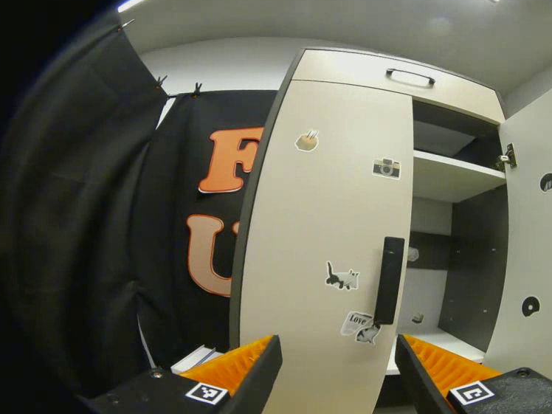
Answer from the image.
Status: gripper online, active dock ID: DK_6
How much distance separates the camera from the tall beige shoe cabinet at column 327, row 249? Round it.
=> 0.34 meters
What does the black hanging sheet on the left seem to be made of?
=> It seems to be made of fabric.
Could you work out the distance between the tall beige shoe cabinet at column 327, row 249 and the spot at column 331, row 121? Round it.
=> 0.26 meters
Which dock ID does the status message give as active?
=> The active dock ID is DK_6.
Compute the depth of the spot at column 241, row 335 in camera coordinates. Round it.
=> 0.34 meters
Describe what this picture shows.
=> A gripper with orange-lined fingers faces a tall cream cabinet with stickers on its closed door and its other door open, beside a black curtain with large orange letters.
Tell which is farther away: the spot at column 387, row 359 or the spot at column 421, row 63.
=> the spot at column 421, row 63
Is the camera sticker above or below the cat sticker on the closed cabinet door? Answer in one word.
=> Above
